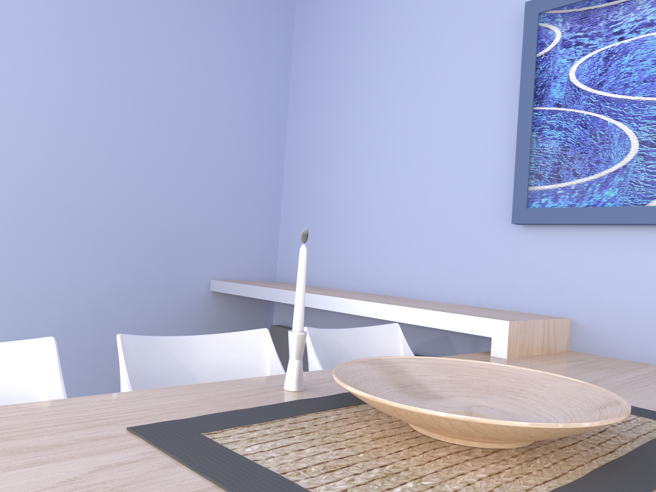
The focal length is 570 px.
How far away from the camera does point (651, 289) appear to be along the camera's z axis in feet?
6.43

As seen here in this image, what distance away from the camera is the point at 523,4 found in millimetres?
2386

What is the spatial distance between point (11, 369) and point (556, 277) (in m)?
1.86

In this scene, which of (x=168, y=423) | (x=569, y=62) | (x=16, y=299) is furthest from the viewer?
(x=16, y=299)

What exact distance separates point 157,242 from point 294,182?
2.96 feet

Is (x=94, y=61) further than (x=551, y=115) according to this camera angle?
Yes

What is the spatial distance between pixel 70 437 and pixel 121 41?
244 centimetres

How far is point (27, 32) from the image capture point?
250 cm

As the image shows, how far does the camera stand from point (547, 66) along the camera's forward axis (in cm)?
222

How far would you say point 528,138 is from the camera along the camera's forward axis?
7.39 feet

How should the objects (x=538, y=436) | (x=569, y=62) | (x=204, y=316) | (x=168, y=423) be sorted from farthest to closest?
(x=204, y=316) > (x=569, y=62) > (x=168, y=423) > (x=538, y=436)

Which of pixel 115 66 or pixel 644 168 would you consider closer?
pixel 644 168

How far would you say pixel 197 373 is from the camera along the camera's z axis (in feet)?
4.95

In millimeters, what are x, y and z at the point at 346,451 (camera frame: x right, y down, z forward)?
(28, 302, 836)

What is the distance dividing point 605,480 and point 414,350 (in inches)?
75.1

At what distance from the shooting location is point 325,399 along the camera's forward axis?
3.71ft

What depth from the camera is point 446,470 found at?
0.78 meters

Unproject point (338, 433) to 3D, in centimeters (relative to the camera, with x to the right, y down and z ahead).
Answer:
(2, 30, 92)

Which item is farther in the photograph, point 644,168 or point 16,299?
point 16,299

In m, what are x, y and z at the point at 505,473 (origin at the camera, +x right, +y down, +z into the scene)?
(0.25, 0.32, 0.79)

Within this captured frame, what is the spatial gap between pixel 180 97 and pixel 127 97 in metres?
0.29

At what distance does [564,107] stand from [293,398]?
1636 millimetres

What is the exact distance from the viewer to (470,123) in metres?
2.54
